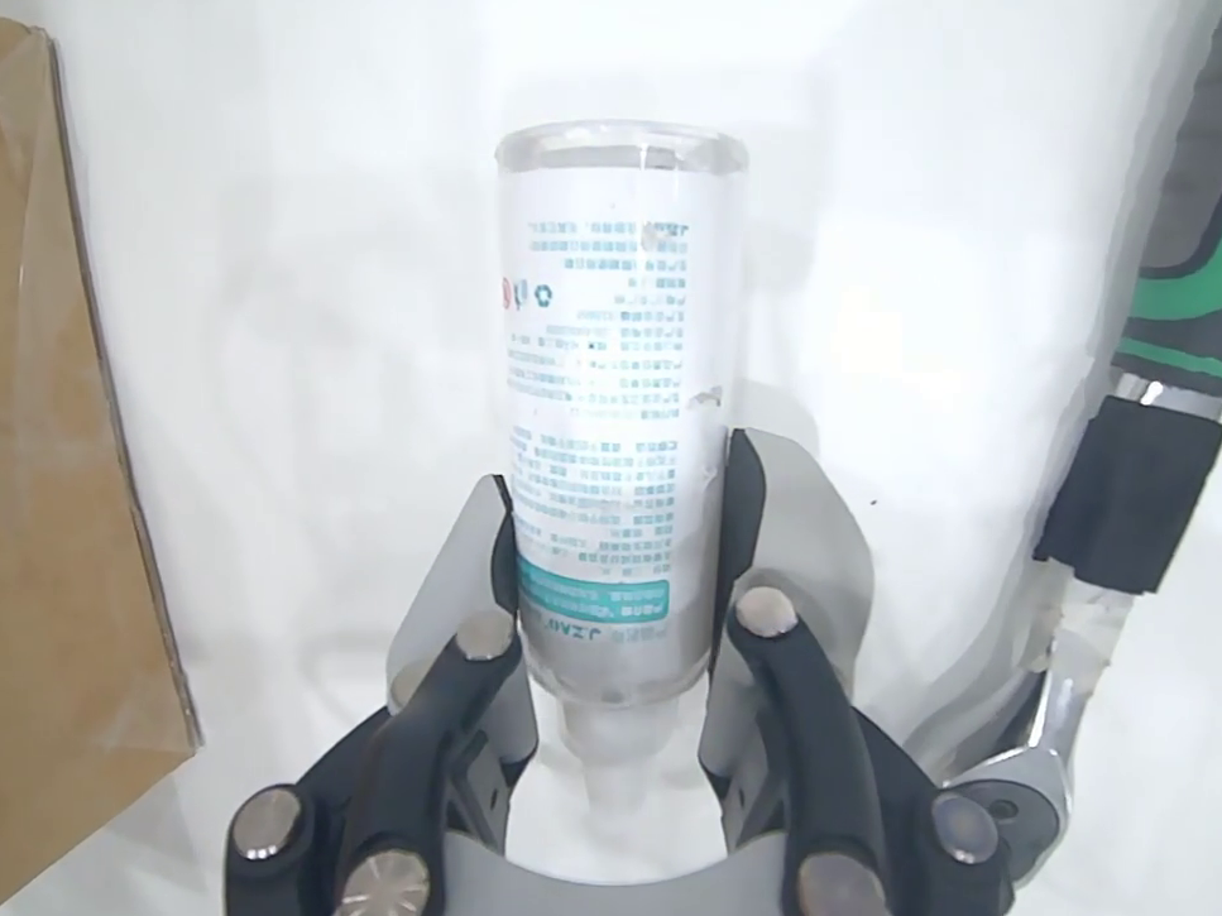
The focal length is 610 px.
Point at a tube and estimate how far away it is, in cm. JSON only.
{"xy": [623, 229], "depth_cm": 7.8}
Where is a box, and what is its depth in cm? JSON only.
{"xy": [17, 677], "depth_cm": 15.5}
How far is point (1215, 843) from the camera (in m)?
0.13
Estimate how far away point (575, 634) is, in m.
0.10
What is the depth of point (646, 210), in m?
0.08
